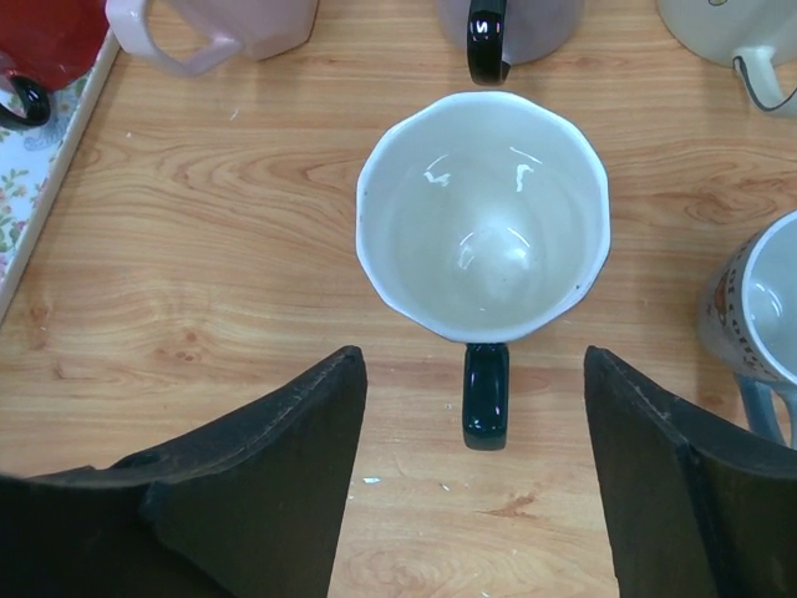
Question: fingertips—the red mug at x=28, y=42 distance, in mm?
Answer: 308 mm from the fingertips.

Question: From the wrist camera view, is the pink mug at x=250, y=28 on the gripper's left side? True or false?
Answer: true

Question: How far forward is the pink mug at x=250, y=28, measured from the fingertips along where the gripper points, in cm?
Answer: Close to 19.7 cm.

